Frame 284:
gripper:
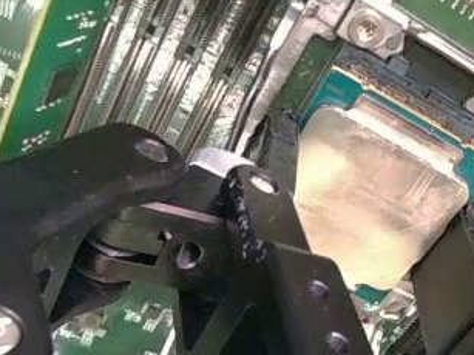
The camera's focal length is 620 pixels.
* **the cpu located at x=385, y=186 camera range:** 0.140 meters
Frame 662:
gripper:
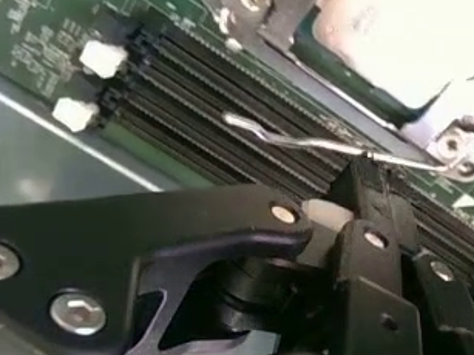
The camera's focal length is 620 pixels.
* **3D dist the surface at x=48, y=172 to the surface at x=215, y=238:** 0.116 meters
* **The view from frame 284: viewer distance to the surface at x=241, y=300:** 0.093 meters
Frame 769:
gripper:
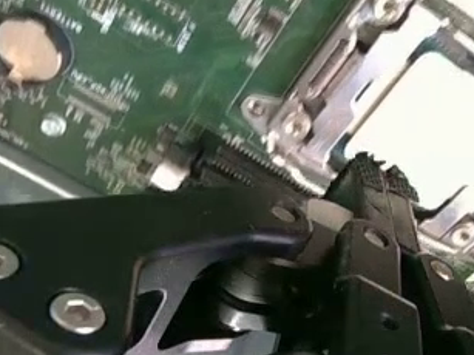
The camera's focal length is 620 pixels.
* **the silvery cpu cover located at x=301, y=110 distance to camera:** 0.189 meters
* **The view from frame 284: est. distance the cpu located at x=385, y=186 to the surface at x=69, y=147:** 0.072 meters
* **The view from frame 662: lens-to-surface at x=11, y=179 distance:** 0.206 meters
